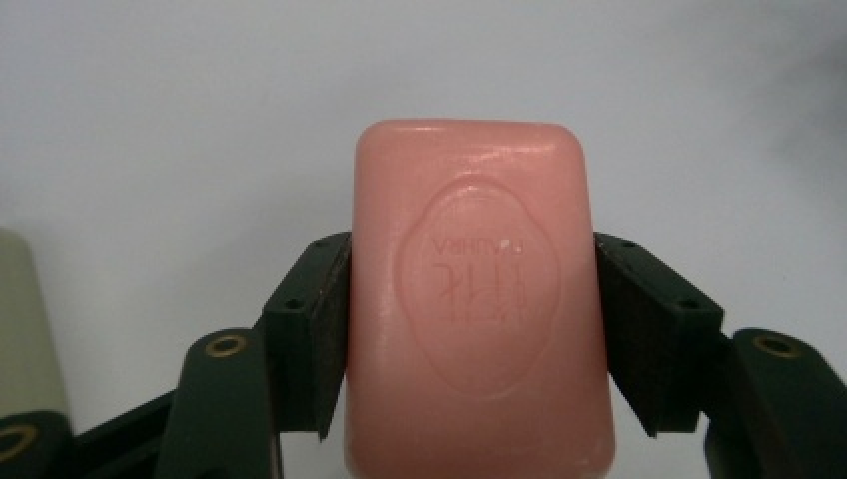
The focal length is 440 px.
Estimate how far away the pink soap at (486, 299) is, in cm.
8.6
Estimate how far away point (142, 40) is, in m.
0.214
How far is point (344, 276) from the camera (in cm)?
8.4
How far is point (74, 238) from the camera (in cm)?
17.0
